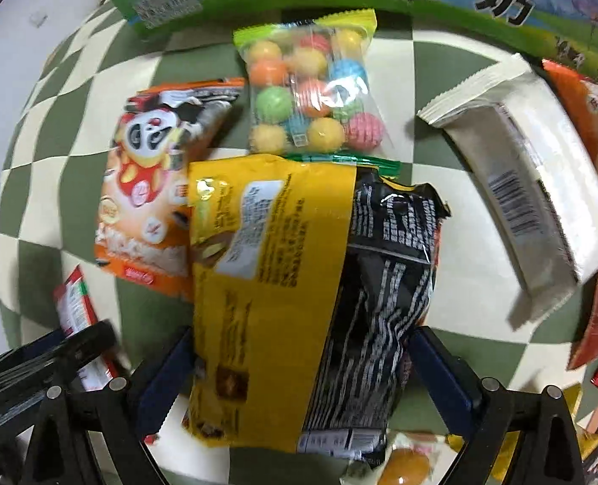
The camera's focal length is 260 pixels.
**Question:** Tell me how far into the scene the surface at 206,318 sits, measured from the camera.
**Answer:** 9.0 centimetres

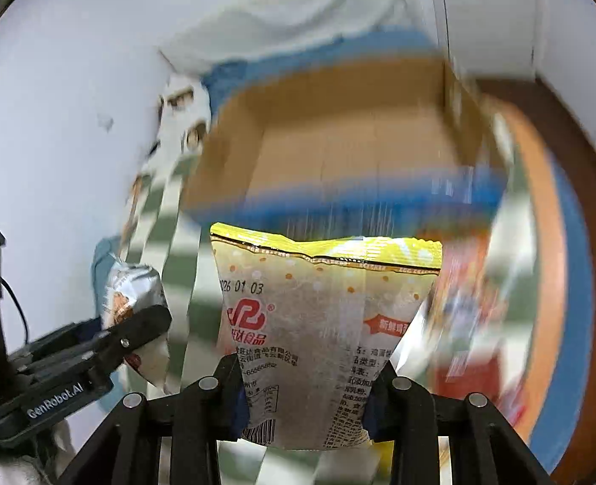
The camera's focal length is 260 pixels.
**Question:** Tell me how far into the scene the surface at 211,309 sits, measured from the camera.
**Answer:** 35.0 centimetres

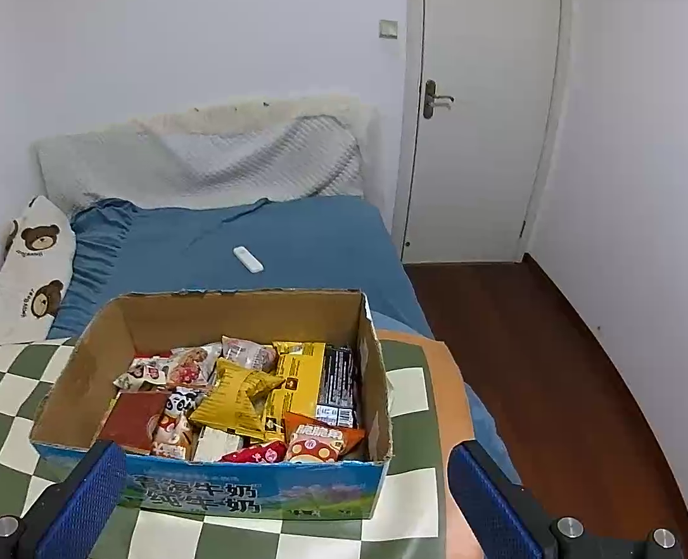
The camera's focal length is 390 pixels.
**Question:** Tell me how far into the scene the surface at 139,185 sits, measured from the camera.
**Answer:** 156.0 centimetres

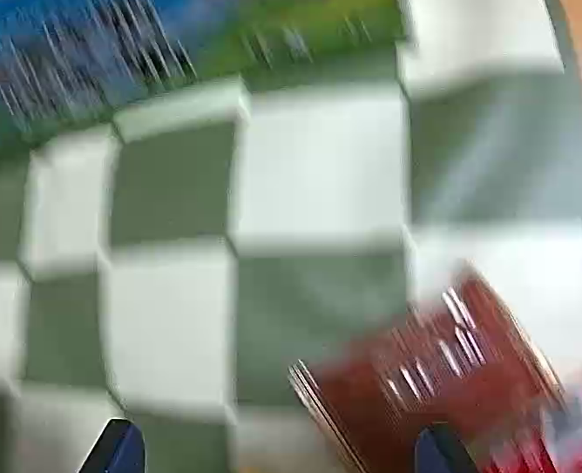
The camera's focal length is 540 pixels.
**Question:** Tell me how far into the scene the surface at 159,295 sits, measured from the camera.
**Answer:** 25.8 centimetres

